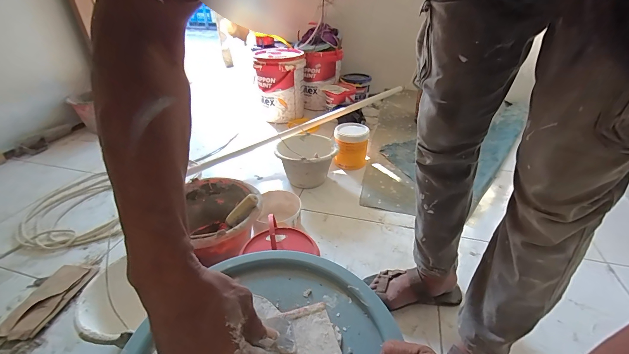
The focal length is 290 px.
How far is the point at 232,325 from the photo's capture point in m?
0.25

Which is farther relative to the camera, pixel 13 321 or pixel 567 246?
pixel 13 321

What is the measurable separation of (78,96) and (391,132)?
76.19 inches

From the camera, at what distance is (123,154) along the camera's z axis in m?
0.26

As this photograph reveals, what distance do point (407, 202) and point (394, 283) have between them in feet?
1.42

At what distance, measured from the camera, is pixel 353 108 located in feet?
5.14

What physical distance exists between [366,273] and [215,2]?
1628mm

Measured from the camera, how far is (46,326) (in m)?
0.73

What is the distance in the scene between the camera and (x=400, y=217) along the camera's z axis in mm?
1062

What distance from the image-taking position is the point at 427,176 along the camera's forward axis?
0.60 meters

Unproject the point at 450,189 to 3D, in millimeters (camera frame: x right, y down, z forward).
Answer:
(281, 26, 597)

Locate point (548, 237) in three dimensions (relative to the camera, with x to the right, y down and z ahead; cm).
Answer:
(33.7, 8.7, 41.7)

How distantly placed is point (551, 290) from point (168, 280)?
1.842 ft

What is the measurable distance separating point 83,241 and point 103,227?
0.239 ft

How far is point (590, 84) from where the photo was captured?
0.36m

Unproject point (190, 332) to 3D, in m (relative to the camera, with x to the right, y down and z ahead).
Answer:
(-0.103, 0.129, 0.241)

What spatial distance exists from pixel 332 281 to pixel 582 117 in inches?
14.90

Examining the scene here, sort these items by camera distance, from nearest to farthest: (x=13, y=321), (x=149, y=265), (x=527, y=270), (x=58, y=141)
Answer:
(x=149, y=265)
(x=527, y=270)
(x=13, y=321)
(x=58, y=141)

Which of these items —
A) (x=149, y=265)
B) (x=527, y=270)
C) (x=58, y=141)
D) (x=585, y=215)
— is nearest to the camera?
(x=149, y=265)

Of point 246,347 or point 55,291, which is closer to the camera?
point 246,347

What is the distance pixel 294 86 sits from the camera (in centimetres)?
175.0

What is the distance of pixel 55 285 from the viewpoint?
0.82 meters

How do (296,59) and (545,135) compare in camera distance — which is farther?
(296,59)
